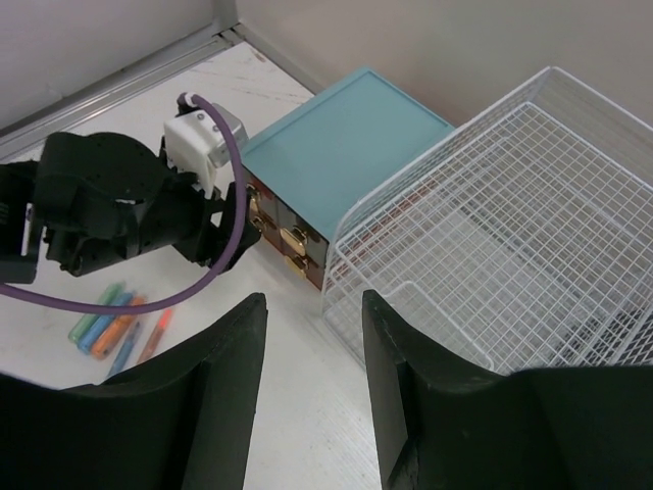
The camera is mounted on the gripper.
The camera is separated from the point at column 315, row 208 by 0.430 m.
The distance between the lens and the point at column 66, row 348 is 0.486 m.
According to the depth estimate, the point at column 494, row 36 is 0.445 m from the camera.
